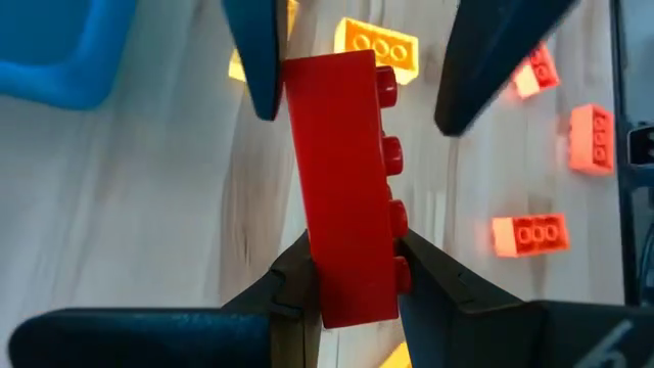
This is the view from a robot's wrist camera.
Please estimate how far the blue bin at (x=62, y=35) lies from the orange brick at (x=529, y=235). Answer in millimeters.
I get 360 millimetres.

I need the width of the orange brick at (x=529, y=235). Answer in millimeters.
Around 31 millimetres, I'd say.

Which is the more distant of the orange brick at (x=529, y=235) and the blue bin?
The orange brick, it's more distant.

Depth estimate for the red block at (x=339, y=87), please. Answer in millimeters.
Roughly 76 millimetres.

